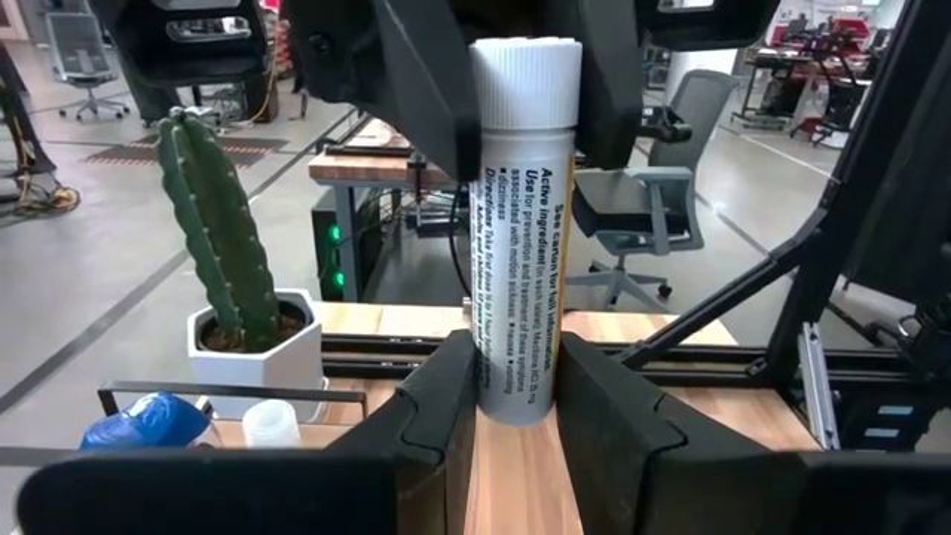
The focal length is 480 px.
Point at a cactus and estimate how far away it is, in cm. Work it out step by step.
Location: (216, 223)
Endpoints: (186, 241), (252, 217)
Span in pixels = √((252 - 186)² + (241 - 217)²) = 70 px
True span ≈ 6.5 cm
Depth = focal length × true span / span in pixels = 480 × 6.5 / 70 = 44.6 cm
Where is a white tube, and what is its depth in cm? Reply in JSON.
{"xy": [511, 223], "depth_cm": 8.5}
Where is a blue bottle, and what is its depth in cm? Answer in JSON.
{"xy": [141, 424], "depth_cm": 26.0}
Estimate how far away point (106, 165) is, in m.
4.200
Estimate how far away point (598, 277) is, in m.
2.231
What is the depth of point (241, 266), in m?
0.482
